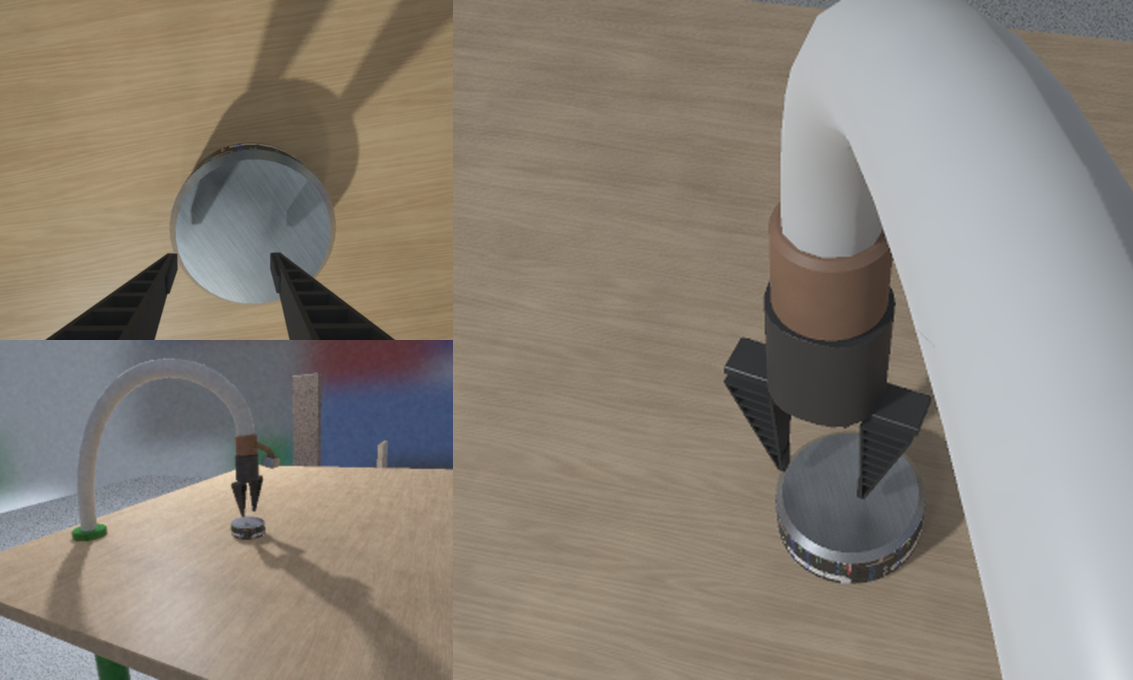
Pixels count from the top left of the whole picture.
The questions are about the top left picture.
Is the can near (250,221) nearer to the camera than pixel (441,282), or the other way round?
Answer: the can near (250,221)
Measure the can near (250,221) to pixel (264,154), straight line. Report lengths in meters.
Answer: 0.034 meters
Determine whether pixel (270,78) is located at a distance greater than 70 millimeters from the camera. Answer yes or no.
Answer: yes
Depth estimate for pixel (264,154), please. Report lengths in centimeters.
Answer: 13.8 centimeters
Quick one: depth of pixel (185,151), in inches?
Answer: 6.8 inches
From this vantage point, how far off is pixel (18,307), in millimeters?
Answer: 199 millimeters
